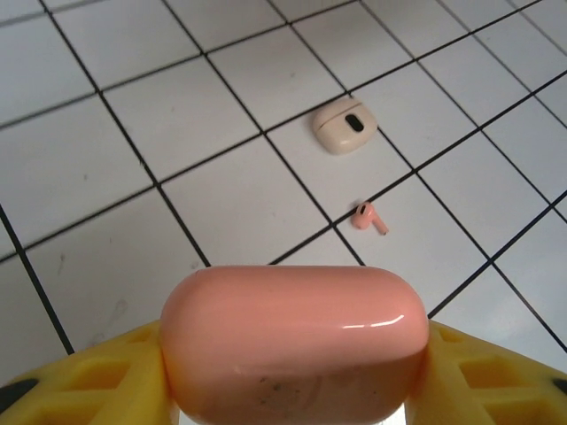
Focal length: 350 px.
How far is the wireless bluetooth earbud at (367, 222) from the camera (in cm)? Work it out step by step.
Physical size ≈ 2.1 cm
Edge pixels: (357, 229), (378, 215)
Size in pixels = √((378 − 357)² + (229 − 215)²) = 25 px
Distance = focal length × physical size ÷ size in pixels = 350 × 2.1 ÷ 25 = 29.4 cm
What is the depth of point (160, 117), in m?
0.292
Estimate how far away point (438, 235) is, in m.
0.297
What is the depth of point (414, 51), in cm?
38.0
